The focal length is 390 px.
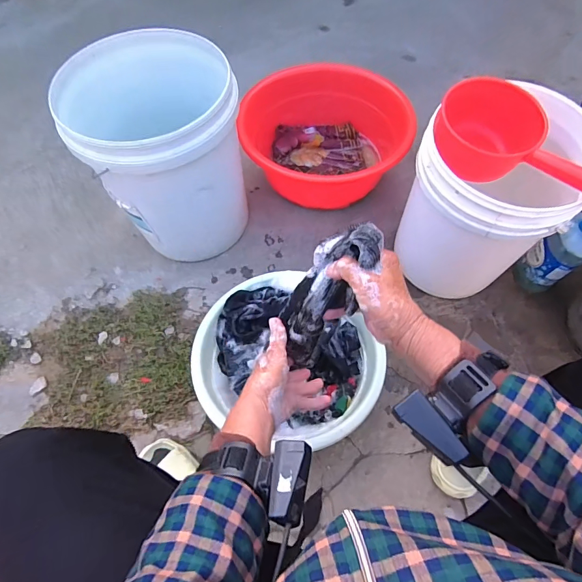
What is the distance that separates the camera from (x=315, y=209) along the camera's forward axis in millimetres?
1030

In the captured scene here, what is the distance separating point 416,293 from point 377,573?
0.767 metres

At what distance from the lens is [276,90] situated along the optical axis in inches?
40.50

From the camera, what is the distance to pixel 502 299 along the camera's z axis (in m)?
0.926

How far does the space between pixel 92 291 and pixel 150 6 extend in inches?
46.35

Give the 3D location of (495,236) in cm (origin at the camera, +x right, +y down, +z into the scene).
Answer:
(35.0, -9.3, 65.4)

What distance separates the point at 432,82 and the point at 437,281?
794mm

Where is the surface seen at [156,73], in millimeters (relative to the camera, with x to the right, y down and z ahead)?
(-295, -479, 862)

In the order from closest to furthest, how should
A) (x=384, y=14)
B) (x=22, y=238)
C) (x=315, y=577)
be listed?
(x=315, y=577)
(x=22, y=238)
(x=384, y=14)

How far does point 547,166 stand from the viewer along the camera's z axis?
622 millimetres

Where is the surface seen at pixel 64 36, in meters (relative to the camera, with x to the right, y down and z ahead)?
(-0.816, -0.919, 1.422)

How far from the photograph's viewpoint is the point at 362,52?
141.6 cm

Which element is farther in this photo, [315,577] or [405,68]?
[405,68]

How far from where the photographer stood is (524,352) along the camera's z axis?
850 millimetres

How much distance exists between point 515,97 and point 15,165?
4.250 feet

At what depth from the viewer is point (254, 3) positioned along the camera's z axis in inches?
59.90

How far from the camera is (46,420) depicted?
0.797 m

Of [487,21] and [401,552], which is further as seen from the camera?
[487,21]

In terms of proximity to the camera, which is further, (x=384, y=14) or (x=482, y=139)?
(x=384, y=14)

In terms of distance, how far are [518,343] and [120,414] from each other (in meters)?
0.876

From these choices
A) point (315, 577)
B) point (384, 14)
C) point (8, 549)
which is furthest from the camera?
point (384, 14)

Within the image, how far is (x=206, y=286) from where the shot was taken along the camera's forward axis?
3.140 feet

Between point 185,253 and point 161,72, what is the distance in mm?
404
